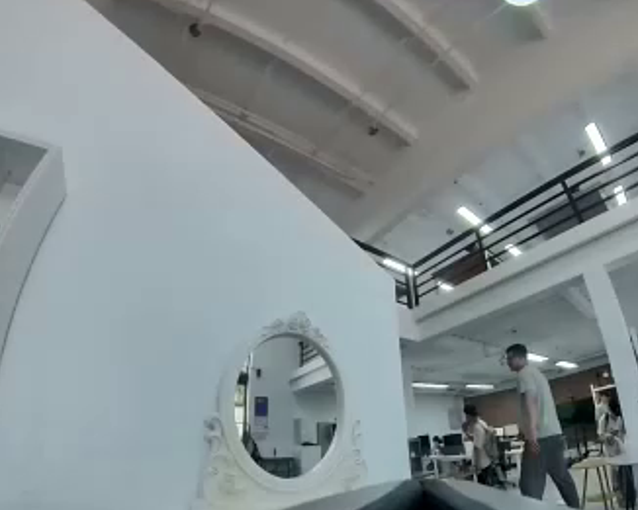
**what depth is point (543, 155) at
I need it in m.**
About 4.13 meters.

**Point (239, 110) or point (372, 198): which one is farther away from the camera?**
Point (372, 198).

**which is deeper point (558, 366) or point (588, 233)**
Point (558, 366).

**depth of point (472, 174)
I need it in m.**
About 4.74 meters.

